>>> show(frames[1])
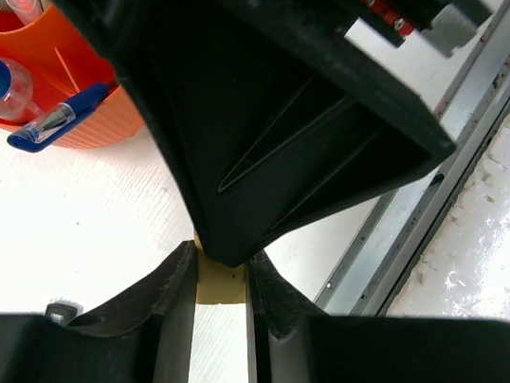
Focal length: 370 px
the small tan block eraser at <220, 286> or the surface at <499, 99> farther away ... surface at <499, 99>
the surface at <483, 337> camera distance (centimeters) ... 3
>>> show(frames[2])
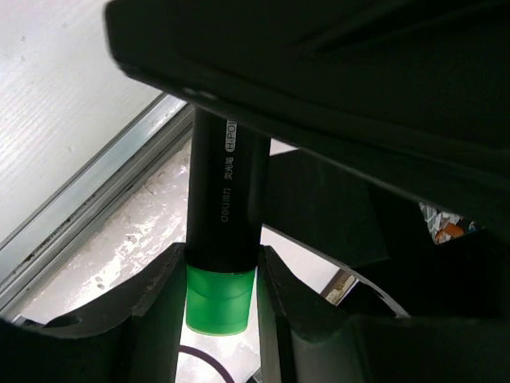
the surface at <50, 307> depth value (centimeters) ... 31
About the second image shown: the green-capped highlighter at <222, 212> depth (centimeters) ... 12
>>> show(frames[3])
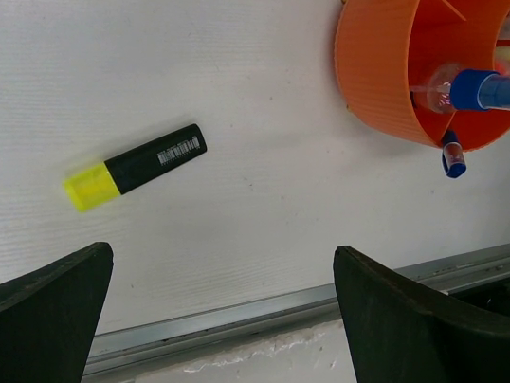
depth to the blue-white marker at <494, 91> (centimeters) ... 22
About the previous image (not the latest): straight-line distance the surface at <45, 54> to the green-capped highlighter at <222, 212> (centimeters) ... 18
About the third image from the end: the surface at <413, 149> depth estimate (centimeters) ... 8
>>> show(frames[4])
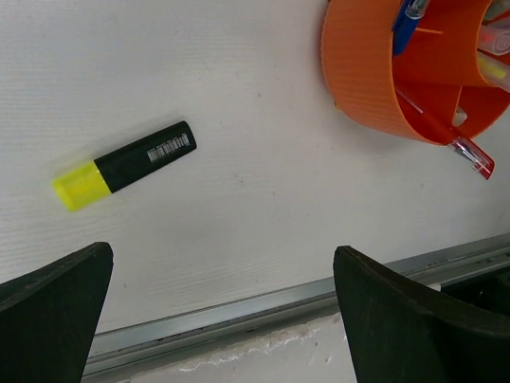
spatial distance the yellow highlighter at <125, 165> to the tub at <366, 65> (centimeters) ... 18
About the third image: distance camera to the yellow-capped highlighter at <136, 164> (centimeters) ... 26
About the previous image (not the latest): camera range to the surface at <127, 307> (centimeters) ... 31
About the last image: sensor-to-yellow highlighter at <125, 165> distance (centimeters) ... 26
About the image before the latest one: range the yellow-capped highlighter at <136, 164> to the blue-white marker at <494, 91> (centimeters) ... 23
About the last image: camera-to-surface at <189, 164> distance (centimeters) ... 30
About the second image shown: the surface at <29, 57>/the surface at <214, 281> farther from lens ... surface at <29, 57>
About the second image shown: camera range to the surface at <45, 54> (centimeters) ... 22
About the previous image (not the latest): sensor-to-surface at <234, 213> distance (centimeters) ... 32
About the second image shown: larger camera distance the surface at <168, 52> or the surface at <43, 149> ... surface at <43, 149>
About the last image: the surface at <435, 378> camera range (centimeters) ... 7
